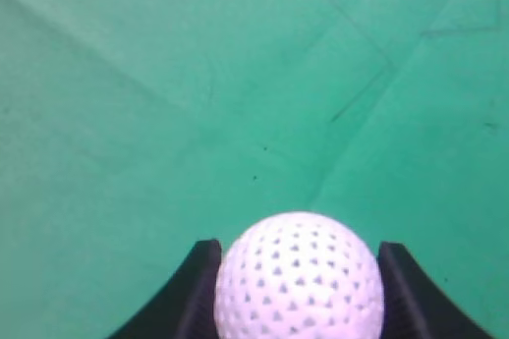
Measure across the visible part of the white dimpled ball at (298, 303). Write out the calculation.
True size: about 3.5 cm
Edge pixels: (215, 303), (383, 303)
Size in the image = 383 - 215 = 168 px
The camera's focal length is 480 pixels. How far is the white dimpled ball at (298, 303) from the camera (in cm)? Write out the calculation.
Depth = focal length * true size / size in the image = 480 * 3.5 / 168 = 10.0 cm
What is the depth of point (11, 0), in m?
0.158
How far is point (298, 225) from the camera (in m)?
0.108
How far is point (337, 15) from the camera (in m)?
0.173
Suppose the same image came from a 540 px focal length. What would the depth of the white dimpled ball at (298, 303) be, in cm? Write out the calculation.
Depth = focal length * true size / size in the image = 540 * 3.5 / 168 = 11.2 cm
